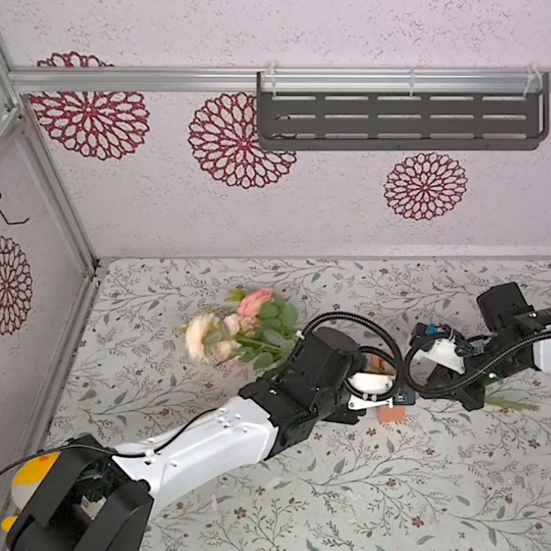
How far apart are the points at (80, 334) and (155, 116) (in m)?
0.455
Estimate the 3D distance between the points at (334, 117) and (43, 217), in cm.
62.2
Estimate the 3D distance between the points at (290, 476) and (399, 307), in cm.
42.1
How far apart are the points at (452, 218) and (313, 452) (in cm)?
59.0
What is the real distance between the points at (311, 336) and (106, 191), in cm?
69.8
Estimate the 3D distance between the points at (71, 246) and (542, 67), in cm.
98.8
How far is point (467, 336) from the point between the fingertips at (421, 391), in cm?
13.7
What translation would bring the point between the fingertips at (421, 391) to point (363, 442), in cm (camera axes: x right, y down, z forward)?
-9.2, 9.3, 4.7
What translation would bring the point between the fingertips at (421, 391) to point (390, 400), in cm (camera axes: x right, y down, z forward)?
-7.1, -1.3, -17.5
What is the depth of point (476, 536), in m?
0.863
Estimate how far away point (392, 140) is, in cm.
95.2
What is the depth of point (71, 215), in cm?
115.9
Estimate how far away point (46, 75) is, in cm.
93.8
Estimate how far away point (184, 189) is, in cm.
113.4
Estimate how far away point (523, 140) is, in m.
0.953
